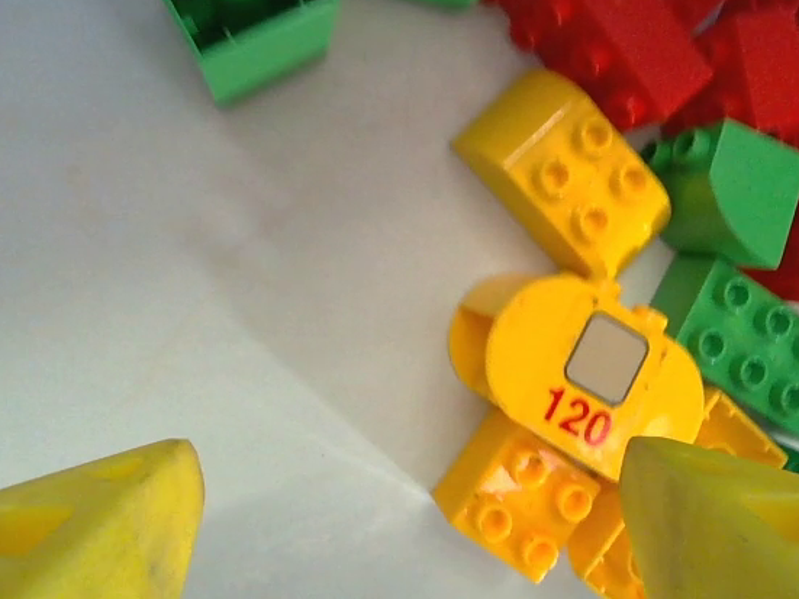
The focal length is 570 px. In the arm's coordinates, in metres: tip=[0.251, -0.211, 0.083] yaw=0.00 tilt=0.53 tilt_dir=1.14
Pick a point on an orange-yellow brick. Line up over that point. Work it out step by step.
Orange-yellow brick: at (514, 495)
Where the gripper would land: (353, 389)
Gap right in the picture ≈ 0.039 m
Gap up in the picture ≈ -0.027 m
Picture right, in the arm's axes = (cos(yaw), sin(yaw)) = (cos(0.00), sin(0.00)) = (1.000, 0.000)
Picture up, in the arm's axes = (-sin(yaw), cos(yaw)) = (0.000, 1.000)
Move = gap right * picture right + gap up * picture up = 0.039 * (1.000, 0.000) + (-0.027) * (0.000, 1.000) = (0.039, -0.027) m
Target = tip + move = (0.251, -0.211) + (0.039, -0.027) = (0.290, -0.238) m
Distance to move = sqrt(0.039^2 + (-0.027)^2) = 0.047 m
Already lined up (within 0.02 m)? 0.047 >= 0.02, so no
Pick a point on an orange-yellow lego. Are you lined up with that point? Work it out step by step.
Orange-yellow lego: at (543, 148)
Where the gripper would land: (353, 389)
Gap right in the picture ≈ 0.048 m
Gap up in the picture ≈ 0.063 m
Picture right, in the arm's axes = (cos(yaw), sin(yaw)) = (cos(0.00), sin(0.00)) = (1.000, 0.000)
Picture up, in the arm's axes = (-sin(yaw), cos(yaw)) = (0.000, 1.000)
Move = gap right * picture right + gap up * picture up = 0.048 * (1.000, 0.000) + 0.063 * (0.000, 1.000) = (0.048, 0.063) m
Target = tip + move = (0.251, -0.211) + (0.048, 0.063) = (0.299, -0.148) m
Distance to move = sqrt(0.048^2 + 0.063^2) = 0.079 m
Lined up (within 0.02 m)? 0.079 >= 0.02, so no
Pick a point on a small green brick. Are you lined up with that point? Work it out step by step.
Small green brick: at (753, 347)
Where the gripper would land: (353, 389)
Gap right in the picture ≈ 0.113 m
Gap up in the picture ≈ 0.008 m
Picture right, in the arm's axes = (cos(yaw), sin(yaw)) = (cos(0.00), sin(0.00)) = (1.000, 0.000)
Picture up, in the arm's axes = (-sin(yaw), cos(yaw)) = (0.000, 1.000)
Move = gap right * picture right + gap up * picture up = 0.113 * (1.000, 0.000) + 0.008 * (0.000, 1.000) = (0.113, 0.008) m
Target = tip + move = (0.251, -0.211) + (0.113, 0.008) = (0.364, -0.203) m
Distance to move = sqrt(0.113^2 + 0.008^2) = 0.113 m
Lined up (within 0.02 m)? 0.113 >= 0.02, so no
